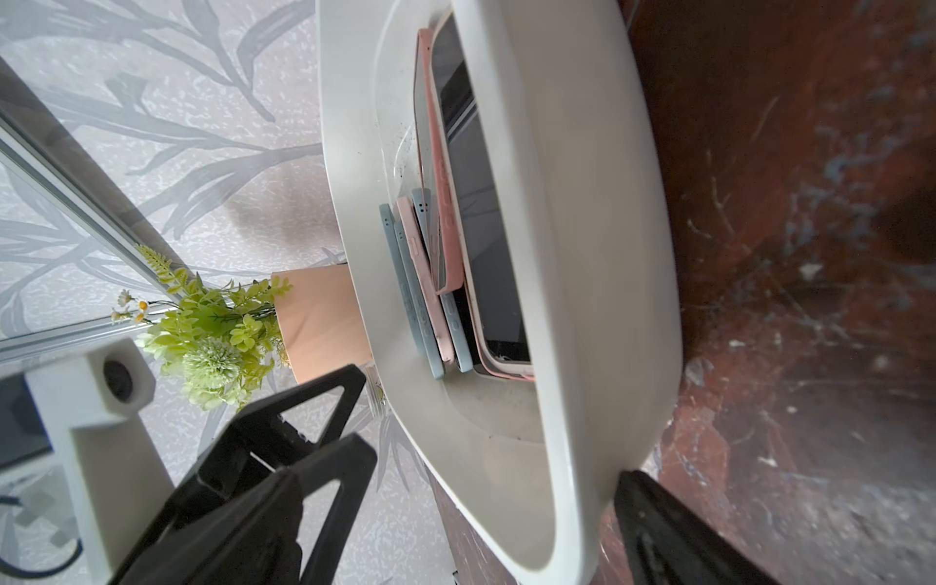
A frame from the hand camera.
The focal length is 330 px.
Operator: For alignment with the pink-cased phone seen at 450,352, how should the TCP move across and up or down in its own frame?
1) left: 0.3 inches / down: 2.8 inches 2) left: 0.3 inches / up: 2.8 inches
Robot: 1) left: 0.3 inches / down: 2.8 inches
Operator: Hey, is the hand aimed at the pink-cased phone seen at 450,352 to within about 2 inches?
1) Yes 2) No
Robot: 2) No
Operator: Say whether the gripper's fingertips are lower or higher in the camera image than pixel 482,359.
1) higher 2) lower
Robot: 2) lower
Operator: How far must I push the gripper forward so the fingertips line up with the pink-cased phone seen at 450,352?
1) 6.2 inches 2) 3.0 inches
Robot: 1) 6.2 inches
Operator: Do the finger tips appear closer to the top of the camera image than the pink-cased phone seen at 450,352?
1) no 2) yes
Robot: 1) no
